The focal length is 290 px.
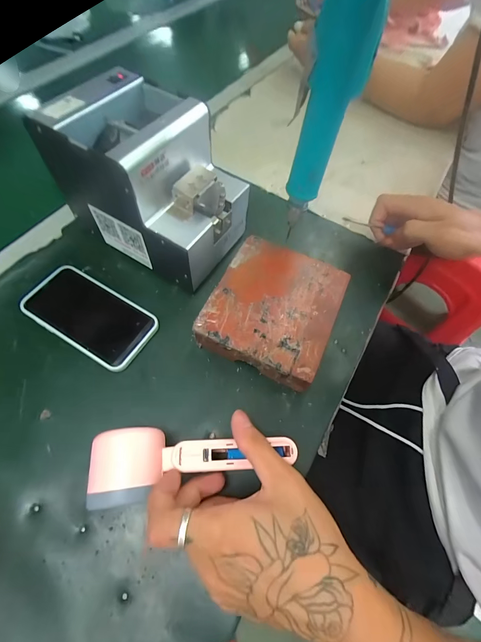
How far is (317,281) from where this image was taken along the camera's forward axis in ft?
1.08

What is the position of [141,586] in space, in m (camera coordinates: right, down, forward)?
(-0.079, 0.211, 0.232)

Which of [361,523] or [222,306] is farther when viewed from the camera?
[361,523]

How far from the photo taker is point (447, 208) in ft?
1.13

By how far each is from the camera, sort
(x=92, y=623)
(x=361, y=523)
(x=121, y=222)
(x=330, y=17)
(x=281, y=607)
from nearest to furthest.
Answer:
(x=281, y=607) → (x=330, y=17) → (x=92, y=623) → (x=121, y=222) → (x=361, y=523)

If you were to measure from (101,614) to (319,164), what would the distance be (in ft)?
1.38

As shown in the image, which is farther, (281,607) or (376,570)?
(376,570)

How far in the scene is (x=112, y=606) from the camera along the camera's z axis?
225 millimetres

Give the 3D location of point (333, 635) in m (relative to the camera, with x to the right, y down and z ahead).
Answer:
(0.056, 0.189, 0.175)

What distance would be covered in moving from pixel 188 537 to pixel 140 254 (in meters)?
0.28

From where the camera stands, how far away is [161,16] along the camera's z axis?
823mm

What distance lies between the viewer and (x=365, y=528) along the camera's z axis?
0.39 metres

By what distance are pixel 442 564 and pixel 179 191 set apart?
0.51 m

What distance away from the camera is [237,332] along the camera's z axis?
29.5 centimetres

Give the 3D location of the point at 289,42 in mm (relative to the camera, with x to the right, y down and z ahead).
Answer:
(103, -578, 607)

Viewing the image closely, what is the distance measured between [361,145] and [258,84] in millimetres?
293

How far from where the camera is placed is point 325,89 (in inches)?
9.34

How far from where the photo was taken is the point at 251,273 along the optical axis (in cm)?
33.1

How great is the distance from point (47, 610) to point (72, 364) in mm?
196

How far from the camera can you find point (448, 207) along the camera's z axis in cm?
34.4

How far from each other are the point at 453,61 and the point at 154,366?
2.049ft

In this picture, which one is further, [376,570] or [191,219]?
[376,570]

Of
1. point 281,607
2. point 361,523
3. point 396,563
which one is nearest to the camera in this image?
point 281,607
